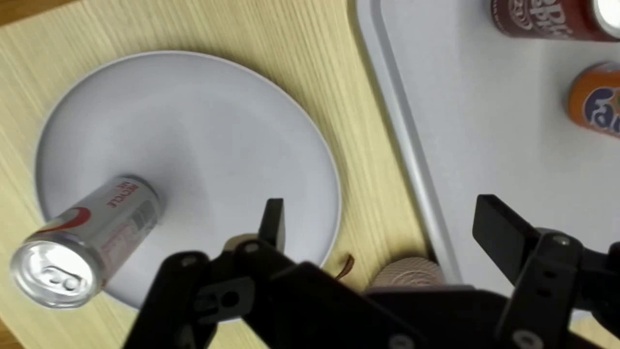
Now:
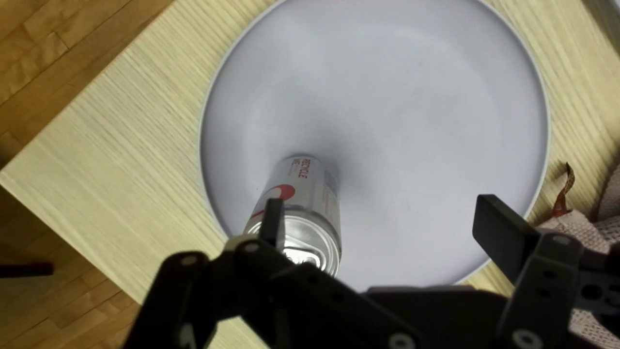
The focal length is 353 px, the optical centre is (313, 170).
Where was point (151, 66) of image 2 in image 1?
[15, 54]
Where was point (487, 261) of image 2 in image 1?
hidden
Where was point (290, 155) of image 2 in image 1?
[126, 175]
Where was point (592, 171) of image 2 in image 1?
[369, 266]
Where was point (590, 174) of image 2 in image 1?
[367, 267]
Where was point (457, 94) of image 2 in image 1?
[280, 176]
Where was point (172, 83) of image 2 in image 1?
[32, 76]
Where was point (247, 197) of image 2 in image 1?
[74, 198]
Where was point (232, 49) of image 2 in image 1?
[91, 74]
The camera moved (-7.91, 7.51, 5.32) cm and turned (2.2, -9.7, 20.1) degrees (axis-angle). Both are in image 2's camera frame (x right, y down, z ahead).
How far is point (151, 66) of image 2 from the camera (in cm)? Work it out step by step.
Match in image 1: (15, 54)
Lens distortion: small
With the camera's turn undone = (15, 54) rotated by (-2.2, 9.7, -20.1) degrees = (90, 167)
Disparity in y = 167 - 66 = 101 px
Pixels from centre = 167 - 170 = -3 px
Depth = (focal length * move down - pixels from centre * move ahead) / disparity = (353 * 7.51 - (-3) * 5.32) / 101 = (2651.03 - (-15.96)) / 101 = 2666.99 / 101 = 26.4 cm
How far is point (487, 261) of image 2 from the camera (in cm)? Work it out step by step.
Match in image 1: hidden, so can't triangulate
Depth by eye ~ 29.6 cm
